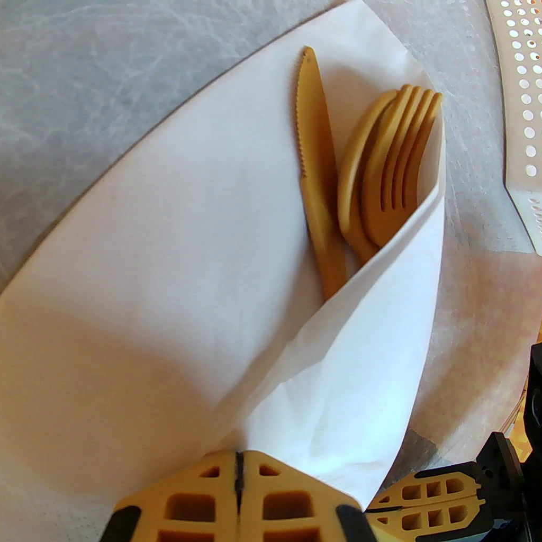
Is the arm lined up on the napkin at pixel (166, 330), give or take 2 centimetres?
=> No
